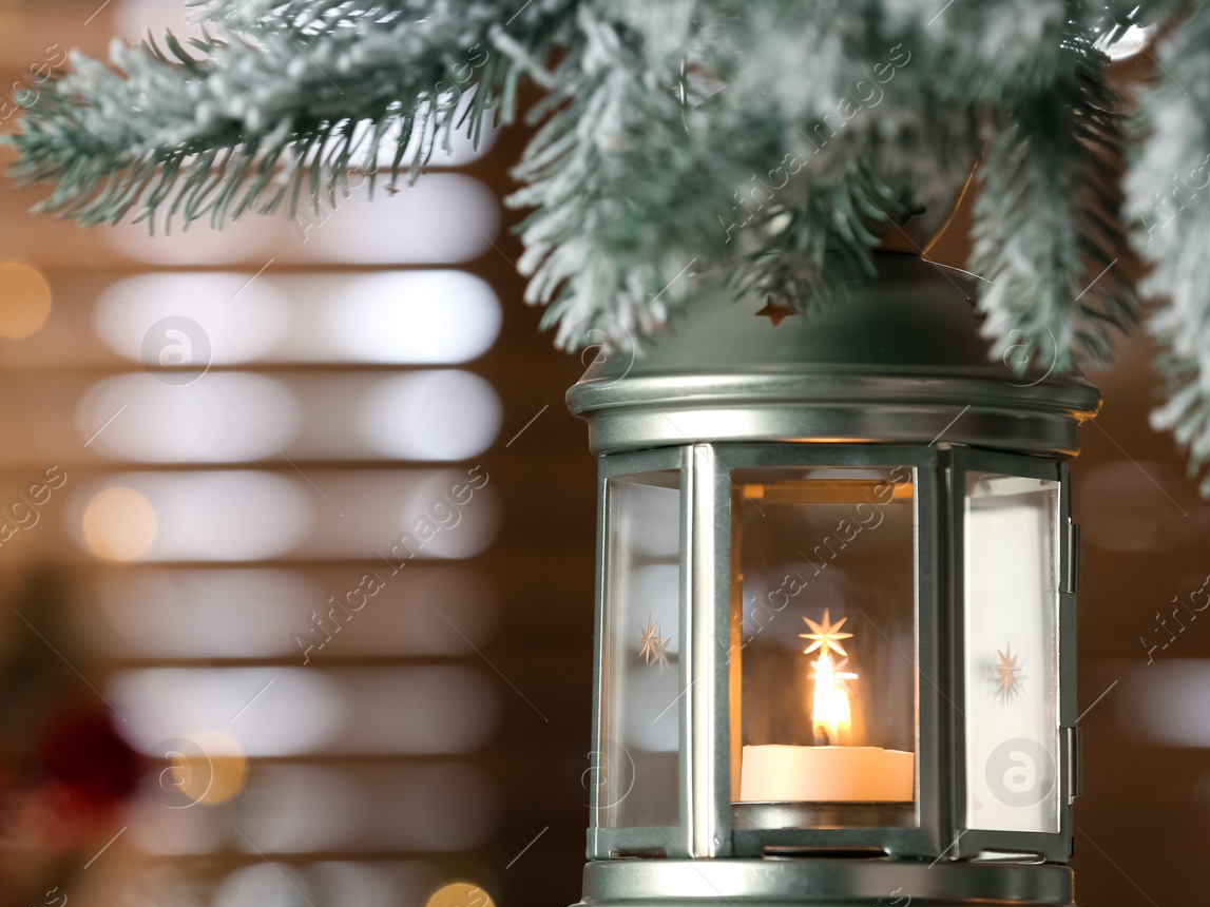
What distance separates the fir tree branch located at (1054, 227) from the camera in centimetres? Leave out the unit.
49.9

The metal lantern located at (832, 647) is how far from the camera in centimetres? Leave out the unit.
58.6

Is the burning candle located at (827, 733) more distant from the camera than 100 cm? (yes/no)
No

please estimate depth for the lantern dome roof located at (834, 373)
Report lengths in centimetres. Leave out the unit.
54.4

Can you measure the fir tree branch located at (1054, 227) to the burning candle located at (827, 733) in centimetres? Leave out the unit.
13.4

